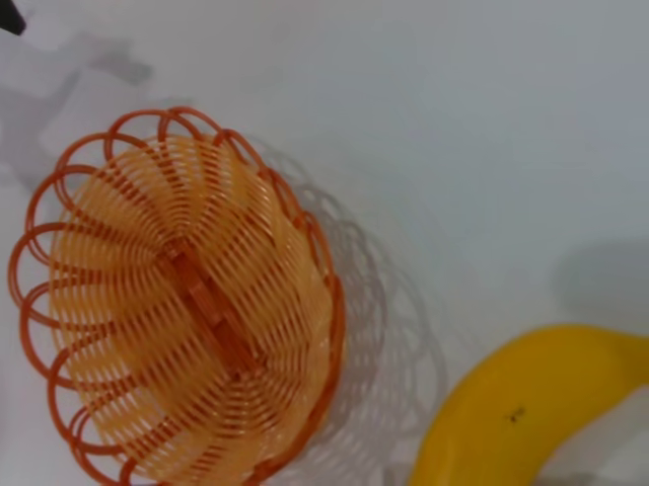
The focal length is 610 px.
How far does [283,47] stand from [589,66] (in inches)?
6.05

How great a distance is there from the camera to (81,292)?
0.924 feet

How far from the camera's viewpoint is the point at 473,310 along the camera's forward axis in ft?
0.784

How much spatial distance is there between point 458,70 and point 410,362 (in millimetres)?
139

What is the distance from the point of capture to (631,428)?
0.201 meters

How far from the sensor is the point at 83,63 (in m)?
0.380

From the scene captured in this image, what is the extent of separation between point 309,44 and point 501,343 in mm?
187

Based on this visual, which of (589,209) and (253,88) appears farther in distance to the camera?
(253,88)

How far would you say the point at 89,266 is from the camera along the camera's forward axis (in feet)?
0.948

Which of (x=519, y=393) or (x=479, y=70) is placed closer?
(x=519, y=393)

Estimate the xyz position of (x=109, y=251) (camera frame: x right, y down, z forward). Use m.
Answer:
(-0.106, 0.003, 0.294)

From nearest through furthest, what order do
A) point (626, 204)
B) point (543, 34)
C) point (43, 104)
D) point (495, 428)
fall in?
point (495, 428), point (626, 204), point (543, 34), point (43, 104)

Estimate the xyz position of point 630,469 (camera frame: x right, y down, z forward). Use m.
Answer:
(0.095, 0.072, 0.197)

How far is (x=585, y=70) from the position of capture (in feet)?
0.872

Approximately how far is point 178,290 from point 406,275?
105 millimetres

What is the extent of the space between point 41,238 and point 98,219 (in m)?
0.027

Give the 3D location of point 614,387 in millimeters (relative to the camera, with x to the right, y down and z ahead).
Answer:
(92, 47, 202)

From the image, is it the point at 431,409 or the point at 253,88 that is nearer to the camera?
the point at 431,409

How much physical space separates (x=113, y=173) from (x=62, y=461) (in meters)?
0.132

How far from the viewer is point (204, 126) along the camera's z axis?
12.79 inches

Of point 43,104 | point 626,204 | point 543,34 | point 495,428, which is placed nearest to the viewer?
point 495,428

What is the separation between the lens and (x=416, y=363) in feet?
0.778

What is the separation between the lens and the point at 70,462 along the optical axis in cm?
27.0
